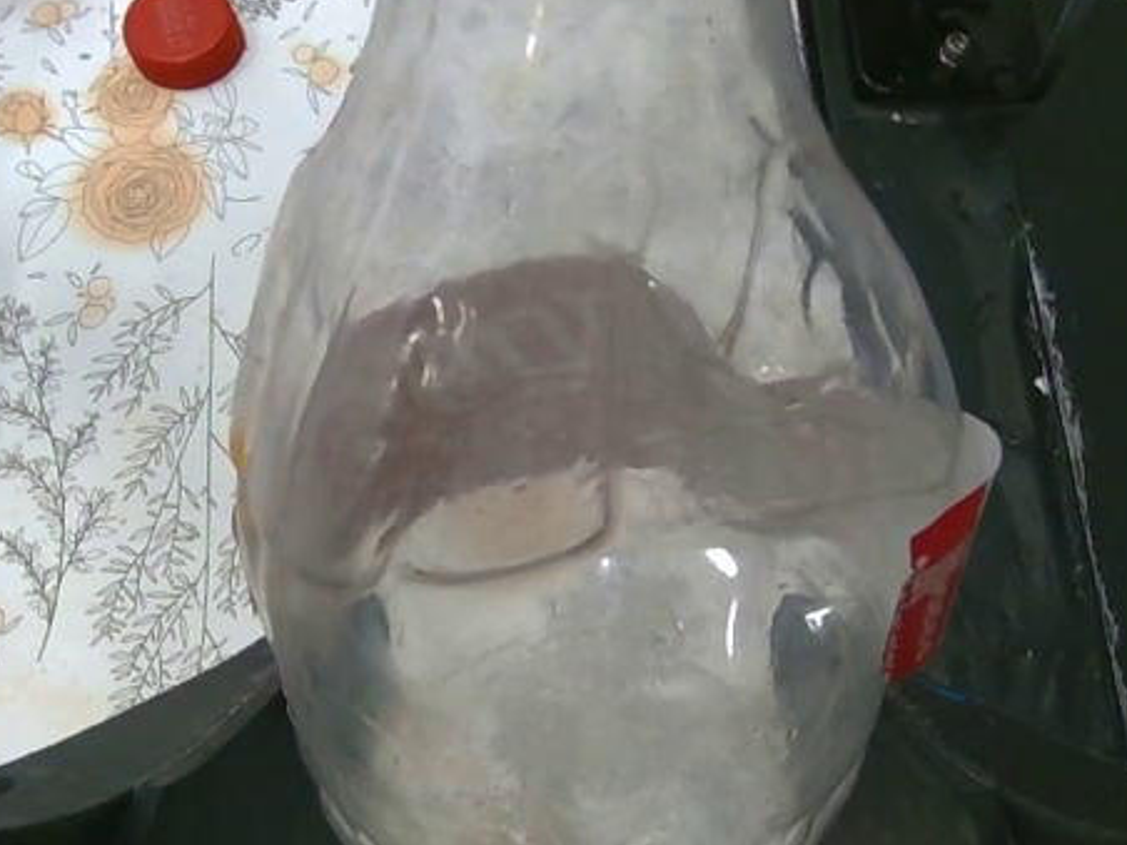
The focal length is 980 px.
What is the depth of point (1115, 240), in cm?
33.7
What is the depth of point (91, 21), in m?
0.35
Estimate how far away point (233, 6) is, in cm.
35.9
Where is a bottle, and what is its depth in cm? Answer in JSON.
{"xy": [614, 811], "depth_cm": 8.3}
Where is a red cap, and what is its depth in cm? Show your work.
Position in the image: (183, 26)
Edge pixels: (130, 55), (234, 13)
Apparent size = sqrt((234 - 130)^2 + (55 - 13)^2) = 112 px
True size ≈ 3.9 cm
Distance from the camera = focal length * true size / apparent size = 980 * 3.9 / 112 = 34.1 cm
